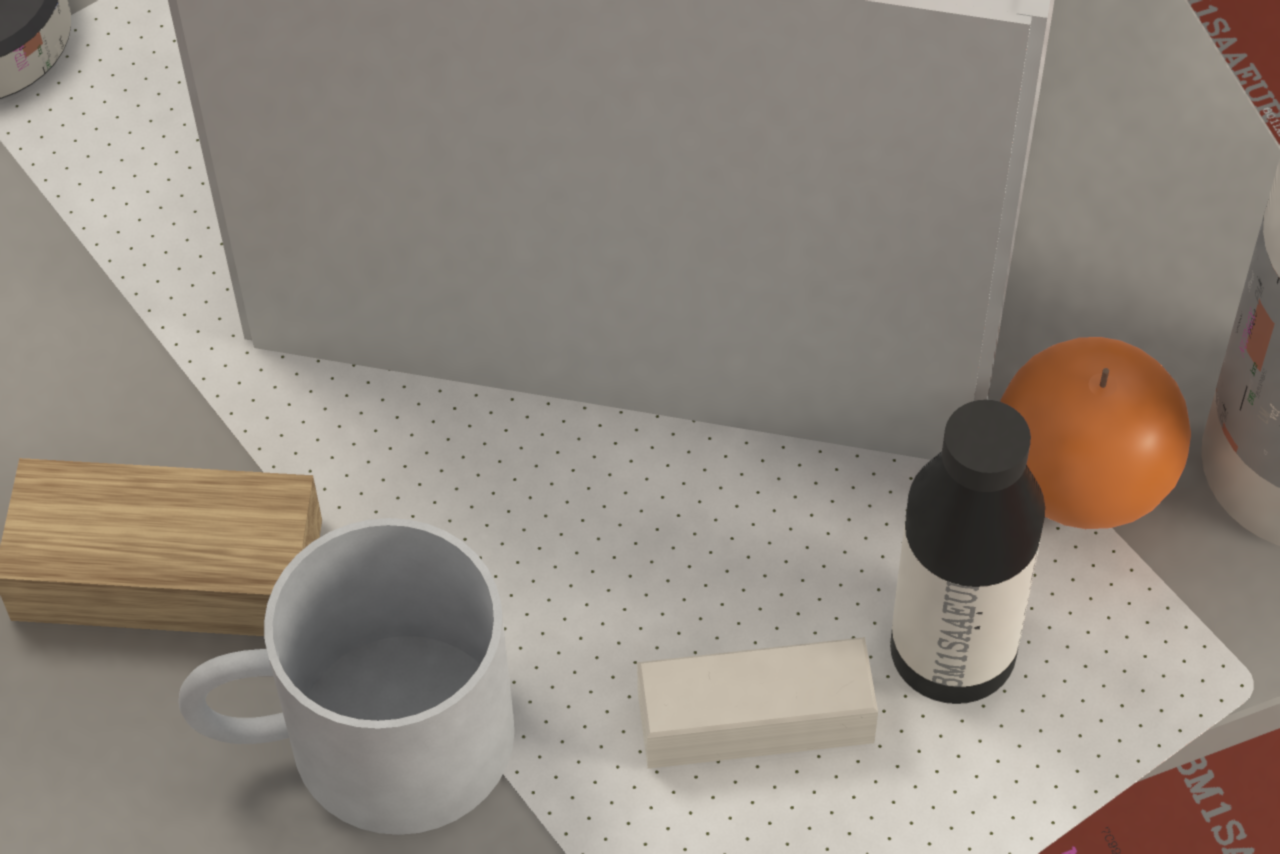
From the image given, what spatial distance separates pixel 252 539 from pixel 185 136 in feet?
0.76

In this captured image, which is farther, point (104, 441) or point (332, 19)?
point (104, 441)

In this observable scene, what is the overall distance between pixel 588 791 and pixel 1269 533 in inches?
11.49

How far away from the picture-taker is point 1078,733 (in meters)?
1.16

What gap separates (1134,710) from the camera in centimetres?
116.1

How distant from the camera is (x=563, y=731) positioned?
1.16 m

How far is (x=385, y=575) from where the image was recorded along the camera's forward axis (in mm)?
1136

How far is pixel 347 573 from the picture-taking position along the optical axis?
112.7cm

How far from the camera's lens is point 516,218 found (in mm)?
1137

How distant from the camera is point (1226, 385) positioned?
1.17m

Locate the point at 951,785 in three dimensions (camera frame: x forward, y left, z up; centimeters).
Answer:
(114.5, -11.9, -13.7)

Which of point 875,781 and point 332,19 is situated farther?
point 875,781

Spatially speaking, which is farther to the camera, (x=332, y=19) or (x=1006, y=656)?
(x=1006, y=656)

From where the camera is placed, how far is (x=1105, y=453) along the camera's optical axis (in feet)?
3.77

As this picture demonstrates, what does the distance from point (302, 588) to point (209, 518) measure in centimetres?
7.9

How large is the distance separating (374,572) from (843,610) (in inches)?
7.45

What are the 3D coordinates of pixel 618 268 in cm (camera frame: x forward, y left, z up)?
(115.1, 0.8, 6.1)
